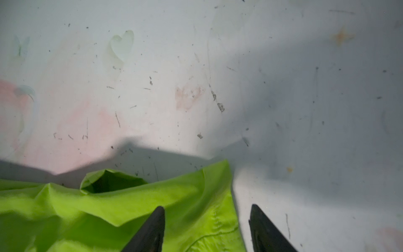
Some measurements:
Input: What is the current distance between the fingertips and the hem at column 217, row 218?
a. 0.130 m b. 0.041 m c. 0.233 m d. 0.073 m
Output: b.
